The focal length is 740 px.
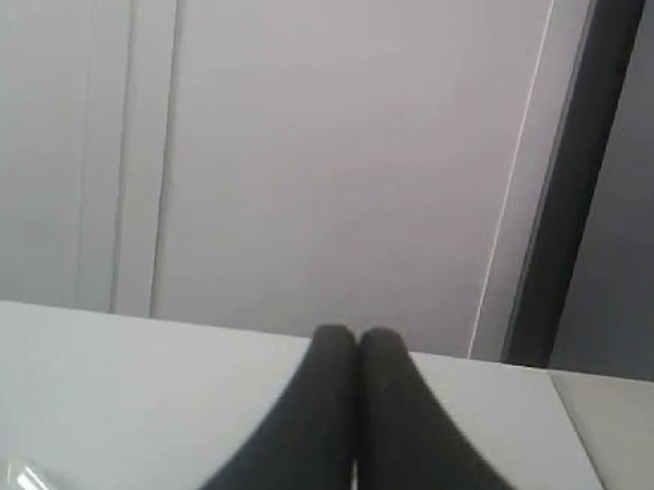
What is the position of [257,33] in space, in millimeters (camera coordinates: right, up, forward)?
(-106, 320, 1103)

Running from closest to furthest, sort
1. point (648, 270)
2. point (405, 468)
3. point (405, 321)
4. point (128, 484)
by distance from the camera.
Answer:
1. point (405, 468)
2. point (128, 484)
3. point (648, 270)
4. point (405, 321)

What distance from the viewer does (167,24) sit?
110.2 cm

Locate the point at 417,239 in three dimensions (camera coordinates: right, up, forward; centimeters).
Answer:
(14.9, 1.0, 121.2)

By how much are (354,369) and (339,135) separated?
107.0 centimetres

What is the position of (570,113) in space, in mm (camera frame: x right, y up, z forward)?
(372, 201, 1106)

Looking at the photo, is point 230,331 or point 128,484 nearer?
point 128,484

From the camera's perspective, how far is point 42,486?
0.548 m

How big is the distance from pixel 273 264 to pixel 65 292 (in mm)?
353

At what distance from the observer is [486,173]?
1.168 m

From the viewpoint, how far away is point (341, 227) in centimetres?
120.9

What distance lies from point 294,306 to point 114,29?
0.528m

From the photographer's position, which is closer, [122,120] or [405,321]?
[122,120]

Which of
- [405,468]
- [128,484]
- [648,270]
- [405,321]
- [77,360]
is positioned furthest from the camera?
[405,321]

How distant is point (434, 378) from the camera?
760mm

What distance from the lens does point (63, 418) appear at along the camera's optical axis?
629 mm

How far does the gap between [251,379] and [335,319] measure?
564 mm

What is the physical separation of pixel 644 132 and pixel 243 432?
763 mm

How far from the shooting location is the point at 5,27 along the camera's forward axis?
1109 millimetres

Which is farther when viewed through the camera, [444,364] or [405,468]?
[444,364]

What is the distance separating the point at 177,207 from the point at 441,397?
0.630m

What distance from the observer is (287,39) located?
1105 millimetres

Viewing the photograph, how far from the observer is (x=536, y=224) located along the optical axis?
1198 mm
